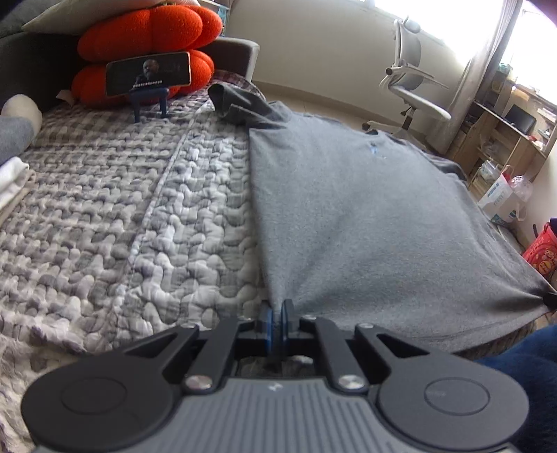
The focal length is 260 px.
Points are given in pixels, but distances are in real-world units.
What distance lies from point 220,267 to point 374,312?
0.128 m

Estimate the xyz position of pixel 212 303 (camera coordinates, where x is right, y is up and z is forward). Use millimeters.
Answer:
(-45, -42, 186)

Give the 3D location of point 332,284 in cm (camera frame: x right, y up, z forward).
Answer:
(4.6, -3.0, 19.8)

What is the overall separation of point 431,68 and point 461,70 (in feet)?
1.211

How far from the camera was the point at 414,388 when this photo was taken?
5.5 centimetres

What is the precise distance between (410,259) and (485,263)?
144 mm

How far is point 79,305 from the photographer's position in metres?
0.167

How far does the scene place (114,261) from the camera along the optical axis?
0.666 feet

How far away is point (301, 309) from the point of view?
0.581 ft

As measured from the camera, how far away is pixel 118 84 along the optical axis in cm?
34.1

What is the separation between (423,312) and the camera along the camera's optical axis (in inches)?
7.88

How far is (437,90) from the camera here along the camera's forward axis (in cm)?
173.2

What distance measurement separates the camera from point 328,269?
0.678 ft

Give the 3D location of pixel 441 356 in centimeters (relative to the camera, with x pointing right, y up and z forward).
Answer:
(5.4, -3.6, 6.6)

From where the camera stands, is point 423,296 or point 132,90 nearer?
point 423,296

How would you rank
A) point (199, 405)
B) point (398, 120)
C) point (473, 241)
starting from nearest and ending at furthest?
point (199, 405) → point (473, 241) → point (398, 120)

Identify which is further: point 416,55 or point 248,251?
point 416,55

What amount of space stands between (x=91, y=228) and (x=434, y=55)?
2.662m

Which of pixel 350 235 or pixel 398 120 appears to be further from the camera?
pixel 398 120

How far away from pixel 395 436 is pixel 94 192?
0.346 metres

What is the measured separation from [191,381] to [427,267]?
252 mm

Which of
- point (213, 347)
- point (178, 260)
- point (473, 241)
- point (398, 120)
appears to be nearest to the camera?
point (213, 347)

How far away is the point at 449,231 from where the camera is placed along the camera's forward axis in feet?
0.960
